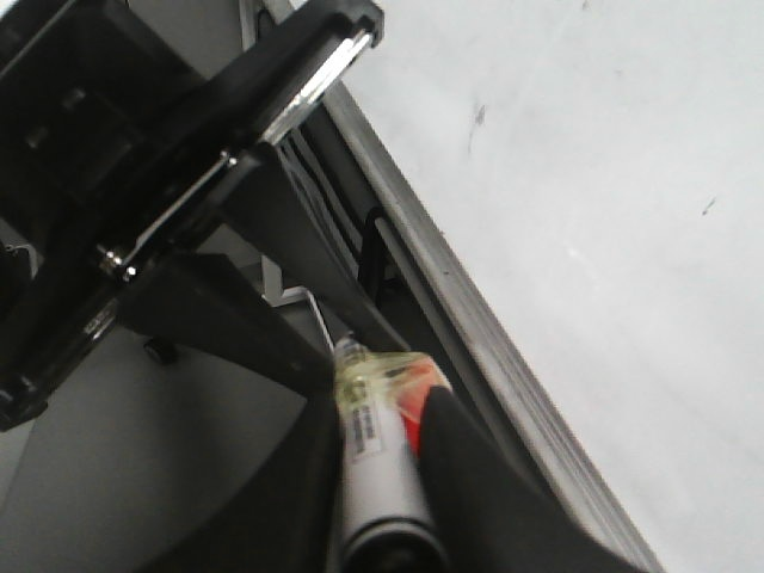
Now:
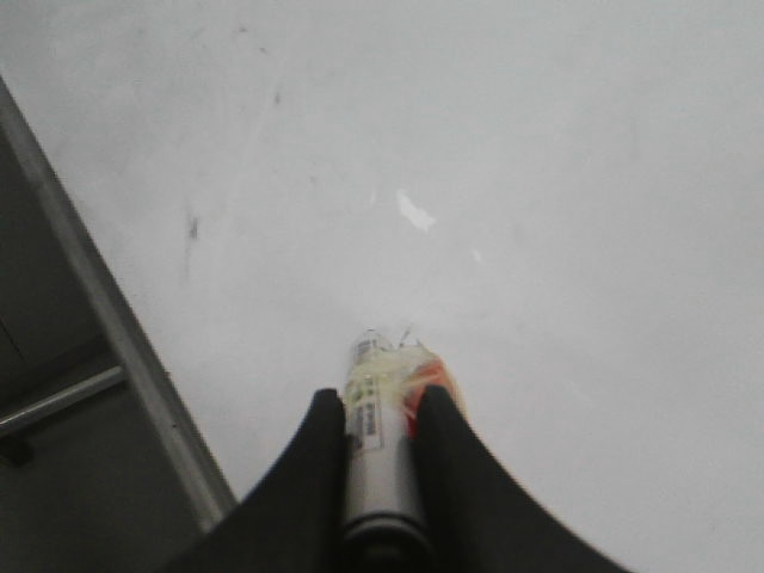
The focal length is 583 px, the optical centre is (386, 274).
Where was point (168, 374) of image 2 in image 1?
[441, 233]
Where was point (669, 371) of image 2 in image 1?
out of view
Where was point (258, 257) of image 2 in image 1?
[549, 137]
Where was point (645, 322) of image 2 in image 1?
out of view
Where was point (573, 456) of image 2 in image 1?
out of view
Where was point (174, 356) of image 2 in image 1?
[449, 219]
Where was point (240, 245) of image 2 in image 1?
[530, 128]
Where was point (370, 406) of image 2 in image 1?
moved
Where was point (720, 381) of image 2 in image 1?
out of view
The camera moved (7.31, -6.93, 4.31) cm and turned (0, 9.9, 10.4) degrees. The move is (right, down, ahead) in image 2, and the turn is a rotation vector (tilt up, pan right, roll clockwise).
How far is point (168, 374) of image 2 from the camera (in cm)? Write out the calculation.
Match in image 1: (441, 233)
Lens distortion: small
With the camera's turn undone = (441, 233) rotated by (0, -9.9, -10.4) degrees = (332, 233)
Shift in x = 332 − 168 = 164 px
Pixels from centre = 332 − 386 = -54 px
Depth = (focal length × move right − pixels from centre × move ahead) ÷ shift = (583 × 7.31 − (-54) × 4.31) ÷ 164 = (4261.73 − (-232.74)) ÷ 164 = 4494.47 ÷ 164 = 27.4 cm
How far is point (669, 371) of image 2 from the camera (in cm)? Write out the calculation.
Match in image 1: out of view, so can't triangulate
Estimated depth ≈ 16.2 cm
